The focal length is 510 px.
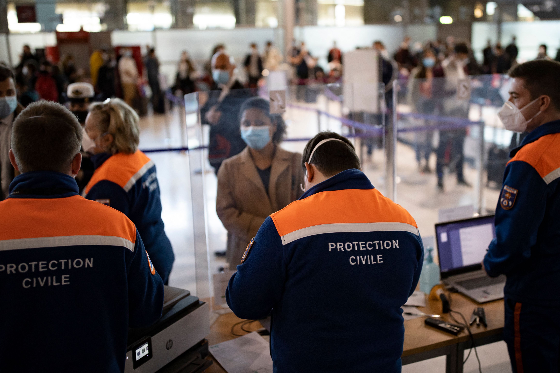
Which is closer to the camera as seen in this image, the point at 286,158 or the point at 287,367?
the point at 287,367

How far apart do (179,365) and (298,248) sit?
2.36 ft

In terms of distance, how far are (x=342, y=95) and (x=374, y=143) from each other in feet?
11.3

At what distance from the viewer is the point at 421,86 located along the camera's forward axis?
606cm

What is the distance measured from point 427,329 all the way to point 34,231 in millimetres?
1583

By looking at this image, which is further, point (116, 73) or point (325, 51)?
point (325, 51)

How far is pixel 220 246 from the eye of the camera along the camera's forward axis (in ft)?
14.3

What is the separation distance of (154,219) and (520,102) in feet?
5.79

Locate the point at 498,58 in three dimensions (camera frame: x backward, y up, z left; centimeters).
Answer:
(-1298, 334, -568)

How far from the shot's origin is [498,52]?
1309cm

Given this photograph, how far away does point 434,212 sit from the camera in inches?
219

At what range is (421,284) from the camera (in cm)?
250

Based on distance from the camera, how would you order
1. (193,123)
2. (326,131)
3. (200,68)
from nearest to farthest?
(326,131)
(193,123)
(200,68)

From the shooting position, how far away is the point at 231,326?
2.27m

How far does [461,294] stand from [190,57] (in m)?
15.1

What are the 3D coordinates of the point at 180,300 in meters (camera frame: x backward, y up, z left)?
(-1.87, -0.42, 0.37)

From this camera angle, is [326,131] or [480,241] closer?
[326,131]

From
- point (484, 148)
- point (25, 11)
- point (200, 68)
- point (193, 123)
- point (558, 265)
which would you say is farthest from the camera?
point (200, 68)

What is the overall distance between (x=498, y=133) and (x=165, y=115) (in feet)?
24.8

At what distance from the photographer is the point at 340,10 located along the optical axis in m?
18.8

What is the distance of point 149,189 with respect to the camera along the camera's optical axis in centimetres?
248

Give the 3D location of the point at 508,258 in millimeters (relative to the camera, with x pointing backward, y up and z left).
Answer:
(-1943, -280, -887)

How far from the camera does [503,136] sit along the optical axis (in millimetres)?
5101
